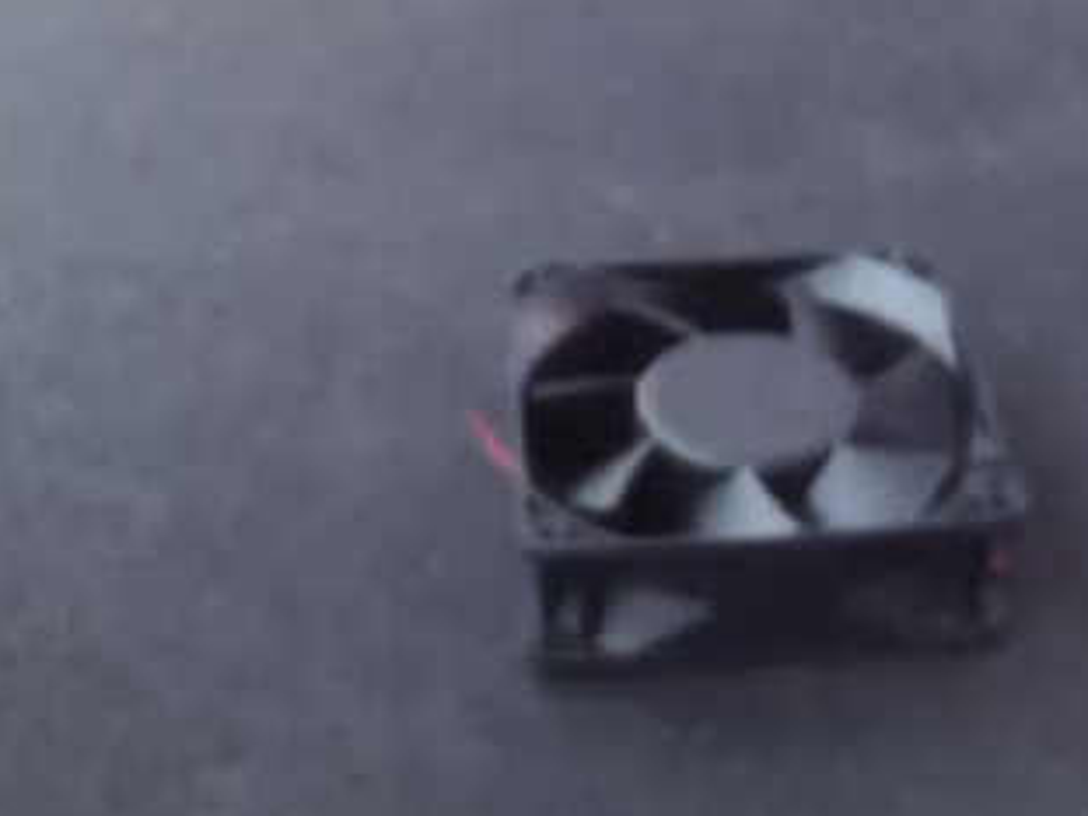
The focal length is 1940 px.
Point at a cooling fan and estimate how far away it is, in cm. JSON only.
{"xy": [764, 450], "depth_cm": 36.0}
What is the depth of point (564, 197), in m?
0.50
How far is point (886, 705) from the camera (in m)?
0.34
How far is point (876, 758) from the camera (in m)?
0.33
